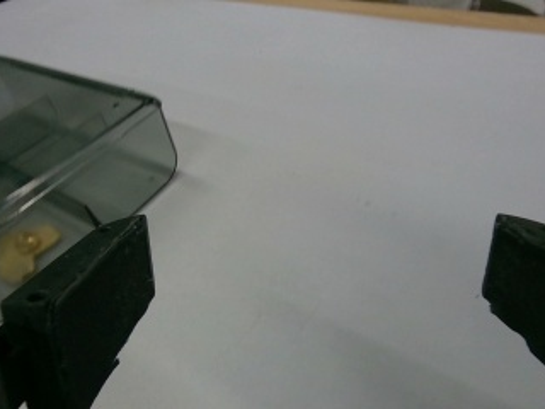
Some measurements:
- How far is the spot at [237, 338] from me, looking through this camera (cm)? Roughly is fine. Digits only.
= 15
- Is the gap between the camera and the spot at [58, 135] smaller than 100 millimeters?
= no
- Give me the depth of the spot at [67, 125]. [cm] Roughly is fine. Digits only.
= 27
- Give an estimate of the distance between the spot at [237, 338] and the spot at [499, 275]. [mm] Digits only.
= 101
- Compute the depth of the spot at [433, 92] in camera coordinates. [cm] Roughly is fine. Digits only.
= 25
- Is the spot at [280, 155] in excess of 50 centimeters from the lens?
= no
